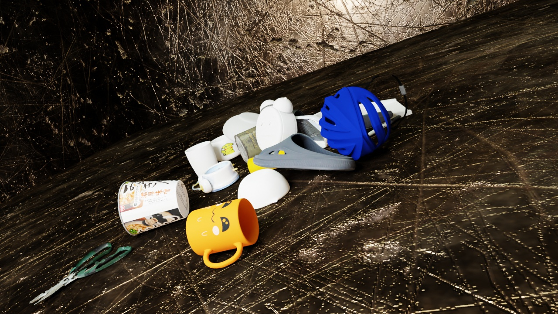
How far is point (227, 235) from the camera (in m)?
0.618
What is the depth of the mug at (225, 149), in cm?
130.2
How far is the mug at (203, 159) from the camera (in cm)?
121.6
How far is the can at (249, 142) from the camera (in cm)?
115.0
